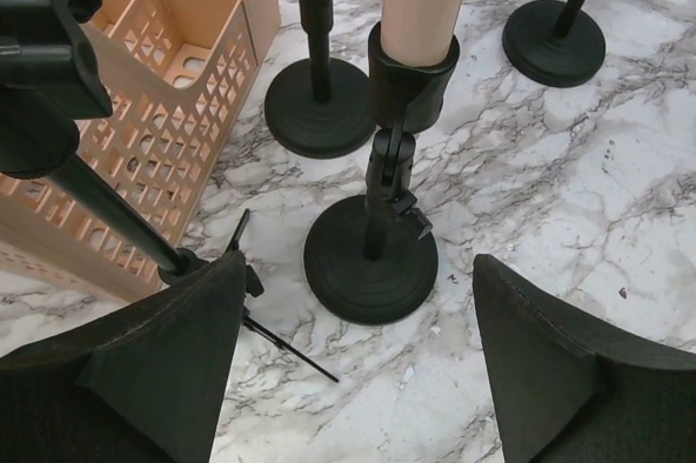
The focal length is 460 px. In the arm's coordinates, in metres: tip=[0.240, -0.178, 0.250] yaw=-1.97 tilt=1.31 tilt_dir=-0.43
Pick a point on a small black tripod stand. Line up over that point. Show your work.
Small black tripod stand: at (51, 87)
Going straight down, the gripper lands at: (342, 357)
Gap right in the image ~ -0.073 m
Gap up in the image ~ 0.022 m
Image right, in the arm's axes = (cos(yaw), sin(yaw)) = (cos(-1.97), sin(-1.97)) = (-0.389, -0.921)
Image up, in the arm's axes = (-sin(yaw), cos(yaw)) = (0.921, -0.389)
Move = gap right * image right + gap up * image up = -0.073 * (-0.389, -0.921) + 0.022 * (0.921, -0.389) = (0.049, 0.059) m
Target = tip + move = (0.240, -0.178) + (0.049, 0.059) = (0.289, -0.119) m
Length of the move = sqrt(0.049**2 + 0.059**2) = 0.077 m
Lined up already (within 0.02 m)? 0.077 >= 0.02, so no
